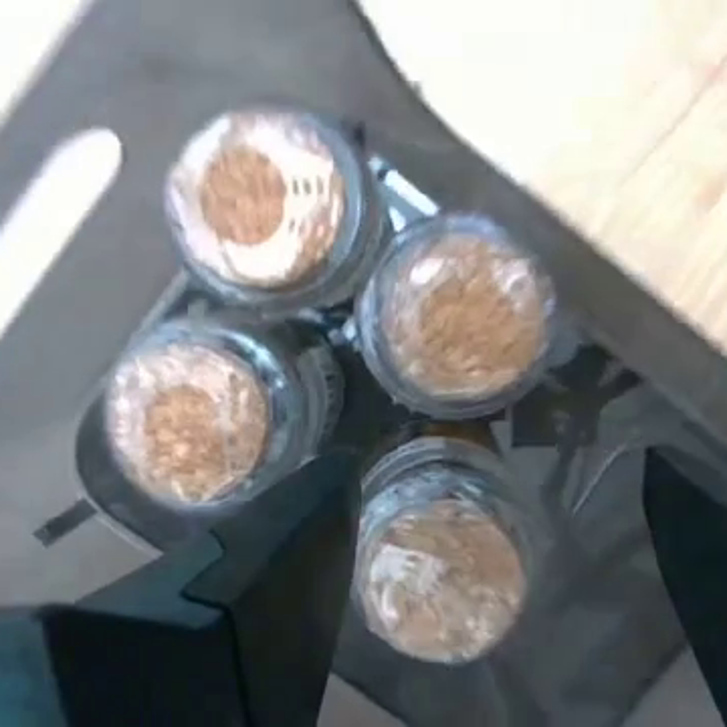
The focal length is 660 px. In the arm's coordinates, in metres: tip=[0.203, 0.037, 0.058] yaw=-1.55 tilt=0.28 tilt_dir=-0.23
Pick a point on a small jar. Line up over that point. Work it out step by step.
Small jar: pixel (275, 211)
Spot straight below the gripper: (488, 472)
Offset right in the image ≈ -0.036 m
Offset up in the image ≈ 0.045 m
Image right, in the arm's axes = (cos(yaw), sin(yaw)) = (cos(-1.55), sin(-1.55)) = (0.021, -1.000)
Image up, in the arm's axes = (-sin(yaw), cos(yaw)) = (1.000, 0.021)
Move = offset right * image right + offset up * image up = -0.036 * (0.021, -1.000) + 0.045 * (1.000, 0.021) = (0.044, 0.037) m
New position = tip + move = (0.203, 0.037) + (0.044, 0.037) = (0.247, 0.074) m
Length of the move = sqrt(0.044^2 + 0.037^2) = 0.057 m
Lined up before the move (within 0.02 m)? 0.057 >= 0.02, so no
